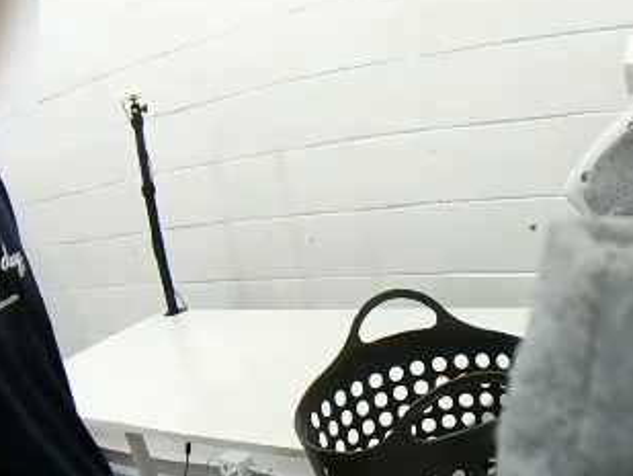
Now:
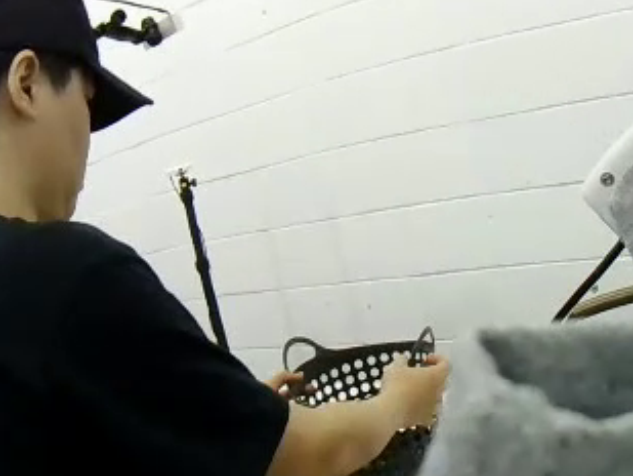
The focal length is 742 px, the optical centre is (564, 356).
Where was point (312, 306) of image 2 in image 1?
[256, 240]
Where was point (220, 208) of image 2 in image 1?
[173, 141]
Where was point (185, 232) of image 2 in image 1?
[134, 160]
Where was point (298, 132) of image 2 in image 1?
[252, 65]
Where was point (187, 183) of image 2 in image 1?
[138, 109]
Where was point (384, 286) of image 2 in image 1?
[327, 219]
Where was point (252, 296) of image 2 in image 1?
[200, 229]
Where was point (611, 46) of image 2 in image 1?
out of view
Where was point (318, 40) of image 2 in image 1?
out of view
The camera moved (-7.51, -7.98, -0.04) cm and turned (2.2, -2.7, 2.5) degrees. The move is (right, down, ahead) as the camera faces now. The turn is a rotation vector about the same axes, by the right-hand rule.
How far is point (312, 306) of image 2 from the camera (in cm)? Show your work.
Match in image 1: (256, 240)
Lens distortion: too large to triangulate
Depth ≈ 208.4 cm
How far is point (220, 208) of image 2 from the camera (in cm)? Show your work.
Match in image 1: (173, 141)
Lens distortion: too large to triangulate
Depth ≈ 207.8 cm
